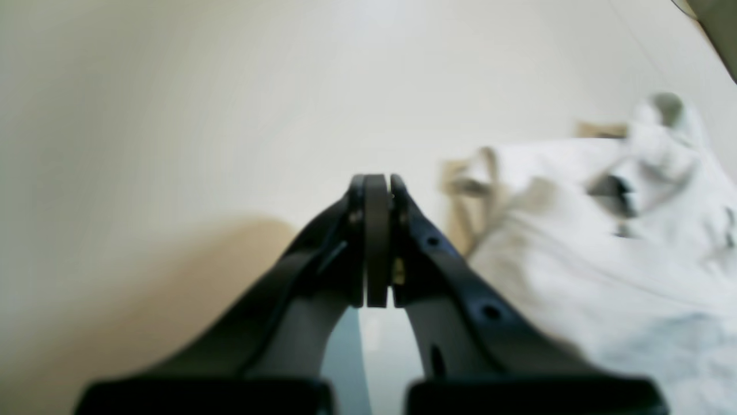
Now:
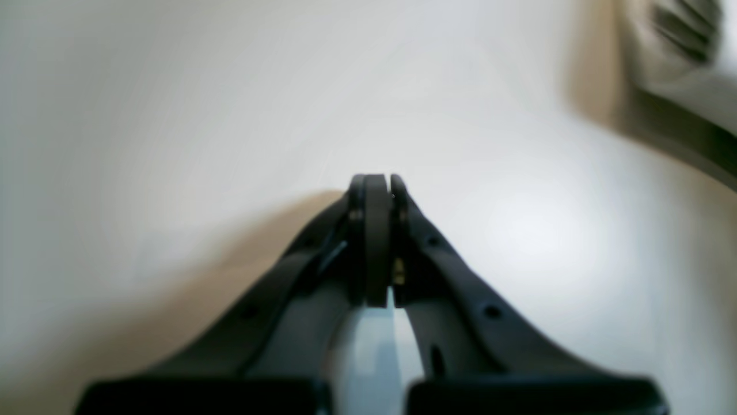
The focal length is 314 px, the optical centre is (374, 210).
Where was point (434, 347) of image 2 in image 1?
on the gripper
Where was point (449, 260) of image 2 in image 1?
on the gripper
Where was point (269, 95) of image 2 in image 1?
out of view
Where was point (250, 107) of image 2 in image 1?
out of view
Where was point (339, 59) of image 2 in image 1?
out of view
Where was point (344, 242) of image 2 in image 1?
on the gripper
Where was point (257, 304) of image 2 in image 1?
on the gripper
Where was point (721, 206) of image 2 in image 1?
out of view
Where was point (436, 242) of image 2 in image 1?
on the gripper
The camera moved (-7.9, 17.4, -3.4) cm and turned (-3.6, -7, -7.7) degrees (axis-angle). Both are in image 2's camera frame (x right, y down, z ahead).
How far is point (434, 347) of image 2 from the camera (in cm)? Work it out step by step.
In image 1: it moves with the camera, so can't triangulate
Depth by eye ≈ 8.1 cm
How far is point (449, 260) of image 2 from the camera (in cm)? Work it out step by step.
In image 1: it moves with the camera, so can't triangulate
Depth by eye ≈ 7.9 cm
